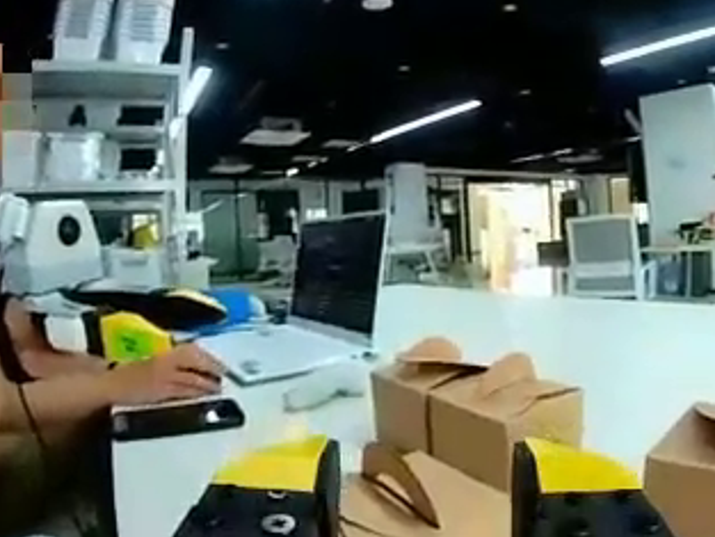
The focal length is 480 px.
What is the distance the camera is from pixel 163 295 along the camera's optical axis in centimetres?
32.2

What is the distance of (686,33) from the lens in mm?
2958

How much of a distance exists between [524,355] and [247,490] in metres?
0.34

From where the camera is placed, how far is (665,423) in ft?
1.36

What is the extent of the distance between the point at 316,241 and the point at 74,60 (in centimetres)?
171.0

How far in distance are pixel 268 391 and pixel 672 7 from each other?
12.761ft

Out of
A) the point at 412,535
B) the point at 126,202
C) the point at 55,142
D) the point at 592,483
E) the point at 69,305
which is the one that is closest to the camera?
the point at 592,483

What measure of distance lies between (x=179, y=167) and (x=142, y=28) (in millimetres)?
792

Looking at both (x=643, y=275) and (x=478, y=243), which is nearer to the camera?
(x=643, y=275)

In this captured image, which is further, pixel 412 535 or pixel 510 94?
pixel 510 94

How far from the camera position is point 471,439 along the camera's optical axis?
35.8 centimetres

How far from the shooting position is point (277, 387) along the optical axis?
0.70 metres

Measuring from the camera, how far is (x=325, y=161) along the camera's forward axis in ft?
19.57

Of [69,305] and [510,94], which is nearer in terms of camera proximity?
[69,305]

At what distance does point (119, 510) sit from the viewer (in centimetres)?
34.5

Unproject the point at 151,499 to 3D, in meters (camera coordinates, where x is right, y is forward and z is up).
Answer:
(-0.190, 0.371, -0.209)

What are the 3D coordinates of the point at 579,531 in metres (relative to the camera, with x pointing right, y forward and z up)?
(0.034, 0.064, -0.044)

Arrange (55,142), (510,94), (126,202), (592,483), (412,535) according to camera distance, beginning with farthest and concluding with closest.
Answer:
(510,94) > (126,202) > (55,142) > (412,535) > (592,483)

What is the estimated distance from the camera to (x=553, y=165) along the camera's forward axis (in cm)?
538.2

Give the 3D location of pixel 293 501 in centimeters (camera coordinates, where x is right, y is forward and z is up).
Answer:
(-1.3, 8.3, -4.4)

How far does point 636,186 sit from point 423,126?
2.69 metres

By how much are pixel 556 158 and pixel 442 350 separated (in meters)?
5.60

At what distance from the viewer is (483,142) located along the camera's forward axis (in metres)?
5.39
